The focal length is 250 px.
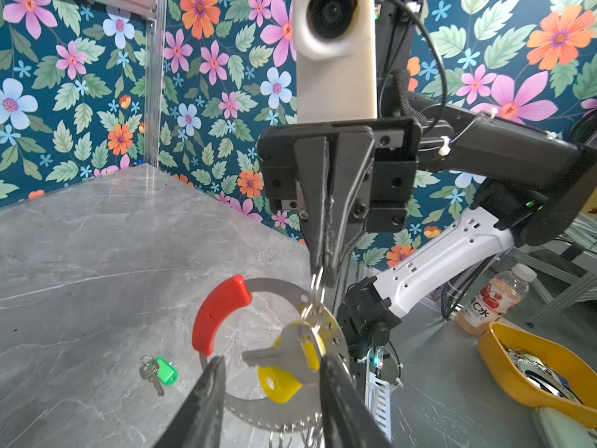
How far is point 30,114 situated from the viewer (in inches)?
18.69

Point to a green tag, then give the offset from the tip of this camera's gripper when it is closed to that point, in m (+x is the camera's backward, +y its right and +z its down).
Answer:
(163,372), offset (-0.260, -0.193, 0.156)

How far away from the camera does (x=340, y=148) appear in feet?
0.466

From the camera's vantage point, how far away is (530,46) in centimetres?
51.3

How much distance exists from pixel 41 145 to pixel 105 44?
0.887 ft

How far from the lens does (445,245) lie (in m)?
0.410

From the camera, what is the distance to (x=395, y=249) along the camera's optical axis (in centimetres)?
74.6

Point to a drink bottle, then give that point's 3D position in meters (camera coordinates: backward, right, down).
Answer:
(492, 299), at (-0.640, 0.455, 0.167)

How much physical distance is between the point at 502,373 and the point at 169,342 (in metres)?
0.675

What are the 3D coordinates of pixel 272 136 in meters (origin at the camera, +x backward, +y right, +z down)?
(-0.159, -0.017, -0.052)

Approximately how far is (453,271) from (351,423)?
40.3 centimetres

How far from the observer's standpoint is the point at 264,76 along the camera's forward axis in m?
0.651

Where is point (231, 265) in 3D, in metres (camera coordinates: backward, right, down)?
(-0.577, -0.163, 0.091)

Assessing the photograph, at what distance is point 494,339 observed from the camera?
0.602 m

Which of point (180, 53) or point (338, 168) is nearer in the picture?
point (338, 168)

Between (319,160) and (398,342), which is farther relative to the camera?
(398,342)

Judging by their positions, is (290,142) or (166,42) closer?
(290,142)

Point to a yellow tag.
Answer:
(280,382)

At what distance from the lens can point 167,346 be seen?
1.272 ft

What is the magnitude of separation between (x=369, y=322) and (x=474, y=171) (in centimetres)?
26.6

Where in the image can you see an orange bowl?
(551, 387)
